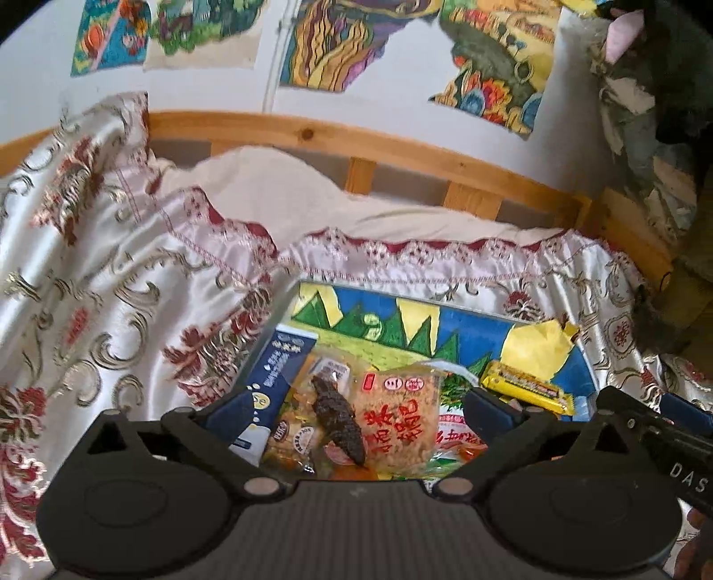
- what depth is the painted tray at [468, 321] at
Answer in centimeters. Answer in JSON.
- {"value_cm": 38.9}
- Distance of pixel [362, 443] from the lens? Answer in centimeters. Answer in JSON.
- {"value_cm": 22.1}
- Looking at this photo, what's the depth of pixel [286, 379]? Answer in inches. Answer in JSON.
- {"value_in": 10.3}
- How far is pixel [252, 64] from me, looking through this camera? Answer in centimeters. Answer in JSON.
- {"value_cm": 47.5}
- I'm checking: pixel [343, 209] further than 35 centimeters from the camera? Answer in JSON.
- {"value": true}
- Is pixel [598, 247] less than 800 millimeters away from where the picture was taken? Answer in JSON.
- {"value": true}
